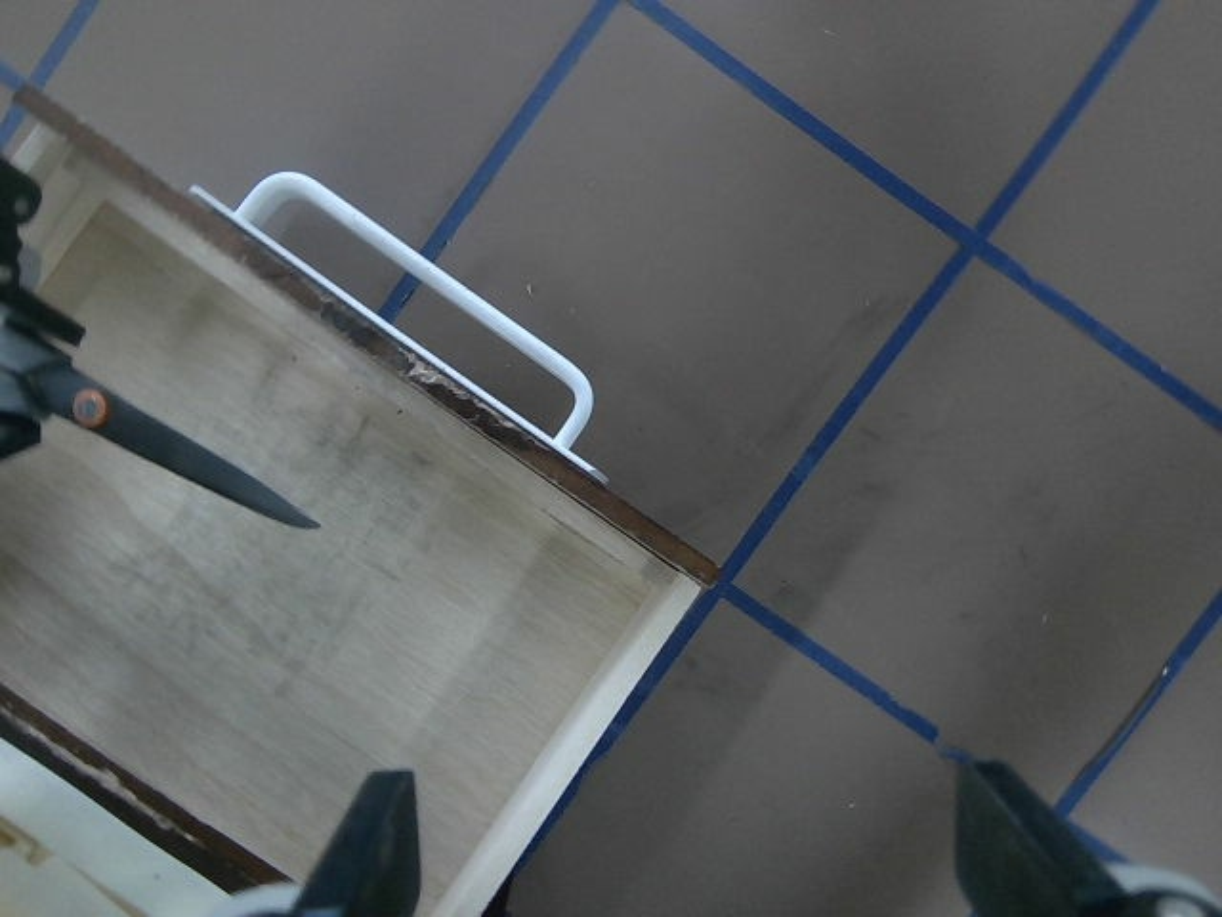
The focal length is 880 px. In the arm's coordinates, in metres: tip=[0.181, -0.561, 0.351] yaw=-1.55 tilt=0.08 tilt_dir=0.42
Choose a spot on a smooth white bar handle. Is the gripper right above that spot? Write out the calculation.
Smooth white bar handle: pixel (277, 190)
Spot straight below the gripper: (663, 597)
Error right in the image ≈ -0.158 m
Error up in the image ≈ 0.169 m
Image right, in the arm's axes = (cos(yaw), sin(yaw)) = (cos(-1.55), sin(-1.55)) = (0.021, -1.000)
Image up, in the arm's axes = (-sin(yaw), cos(yaw)) = (1.000, 0.021)
Move = error right · image right + error up · image up = -0.158 · (0.021, -1.000) + 0.169 · (1.000, 0.021) = (0.166, 0.162) m
Target = tip + move = (0.181, -0.561) + (0.166, 0.162) = (0.347, -0.399) m
Distance to move = √(0.166² + 0.162²) = 0.232 m
Lined up (within 0.02 m)? 0.232 ≥ 0.02, so no
